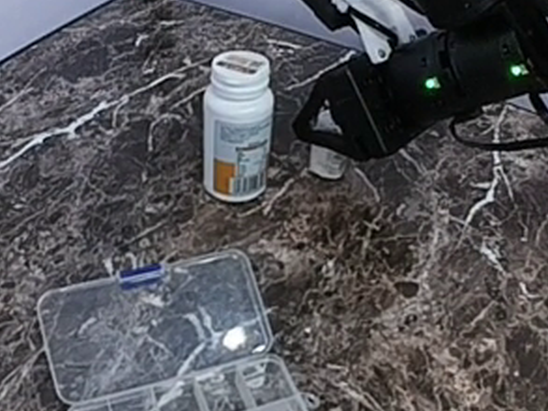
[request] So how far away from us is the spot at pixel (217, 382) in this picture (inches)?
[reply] 14 in
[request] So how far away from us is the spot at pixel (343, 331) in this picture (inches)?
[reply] 16 in
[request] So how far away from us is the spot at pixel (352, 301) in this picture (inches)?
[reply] 16 in
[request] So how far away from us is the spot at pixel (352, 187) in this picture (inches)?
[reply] 20 in
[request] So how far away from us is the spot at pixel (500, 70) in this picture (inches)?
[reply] 14 in
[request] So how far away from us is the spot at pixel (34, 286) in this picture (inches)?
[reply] 16 in
